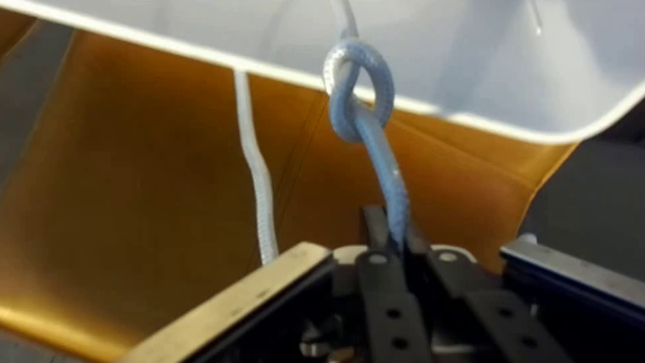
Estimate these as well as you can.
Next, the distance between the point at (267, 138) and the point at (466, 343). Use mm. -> 302 mm.
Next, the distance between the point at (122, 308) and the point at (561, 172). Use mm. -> 740 mm.
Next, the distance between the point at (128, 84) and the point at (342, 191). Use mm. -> 181 mm.
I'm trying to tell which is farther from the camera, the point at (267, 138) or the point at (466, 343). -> The point at (267, 138).
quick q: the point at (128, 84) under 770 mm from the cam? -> Yes.
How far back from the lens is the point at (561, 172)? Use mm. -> 821 mm.
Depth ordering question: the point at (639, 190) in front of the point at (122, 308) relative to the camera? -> No.
